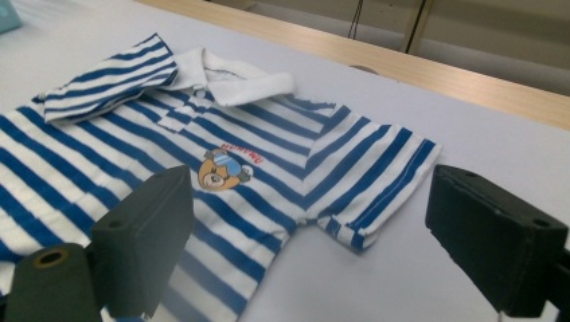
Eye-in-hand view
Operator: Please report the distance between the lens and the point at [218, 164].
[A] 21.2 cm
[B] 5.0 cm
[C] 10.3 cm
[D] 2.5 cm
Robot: [A]
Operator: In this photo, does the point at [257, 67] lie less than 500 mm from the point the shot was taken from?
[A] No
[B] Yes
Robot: [B]
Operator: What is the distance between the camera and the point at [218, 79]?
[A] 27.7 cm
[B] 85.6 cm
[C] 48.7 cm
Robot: [A]
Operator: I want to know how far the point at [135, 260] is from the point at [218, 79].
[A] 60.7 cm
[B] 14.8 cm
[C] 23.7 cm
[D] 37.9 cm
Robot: [C]
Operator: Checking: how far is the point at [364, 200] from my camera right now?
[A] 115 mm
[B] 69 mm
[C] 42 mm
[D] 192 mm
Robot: [D]
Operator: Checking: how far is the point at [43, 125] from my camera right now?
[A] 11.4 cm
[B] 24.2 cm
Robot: [B]
